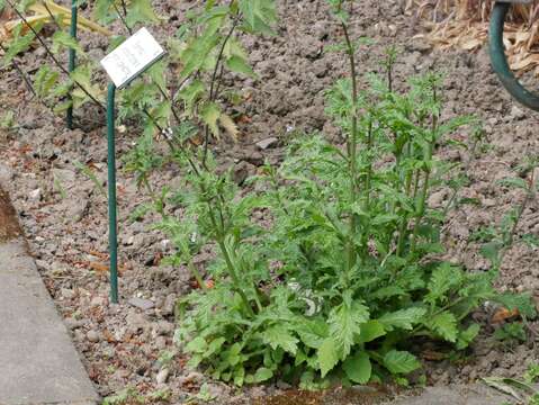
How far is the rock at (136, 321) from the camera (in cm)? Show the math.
Edges: (129, 311), (142, 329)
Real size ~ 8.2 cm
Size in pixels = sqrt((142 - 129)**2 + (329 - 311)**2) = 22 px
Focal length ~ 1130 px
Depth = focal length * real size / size in pixels = 1130 * 8.2 / 22 = 421.2 cm
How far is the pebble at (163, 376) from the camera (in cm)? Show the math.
Edges: (166, 367), (158, 384)
Real size ~ 6.1 cm
Size in pixels = sqrt((166 - 158)**2 + (384 - 367)**2) = 19 px
Depth = focal length * real size / size in pixels = 1130 * 6.1 / 19 = 362.8 cm
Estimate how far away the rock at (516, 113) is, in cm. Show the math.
Edges: (509, 114), (525, 114)
Real size ~ 7.2 cm
Size in pixels = 525 - 509 = 16 px
Depth = focal length * real size / size in pixels = 1130 * 7.2 / 16 = 508.5 cm
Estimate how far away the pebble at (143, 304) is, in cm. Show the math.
Edges: (128, 301), (154, 306)
Real size ~ 9.6 cm
Size in pixels = sqrt((154 - 128)**2 + (306 - 301)**2) = 26 px
Depth = focal length * real size / size in pixels = 1130 * 9.6 / 26 = 417.2 cm
